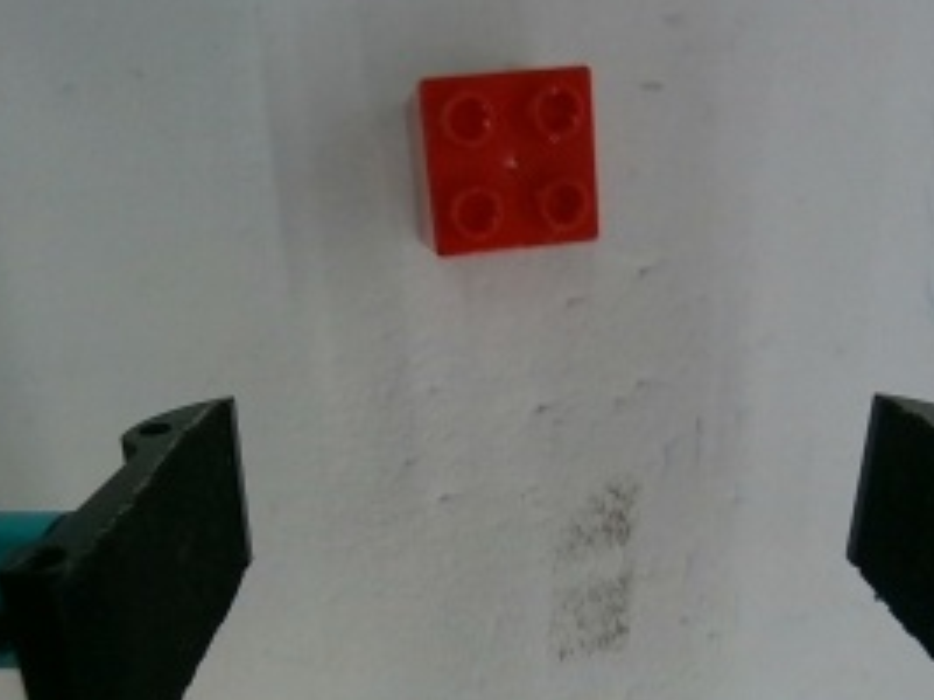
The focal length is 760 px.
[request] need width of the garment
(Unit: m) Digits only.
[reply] Not in the image.
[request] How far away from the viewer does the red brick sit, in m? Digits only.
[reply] 0.138
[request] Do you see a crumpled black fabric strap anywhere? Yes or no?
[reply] No.
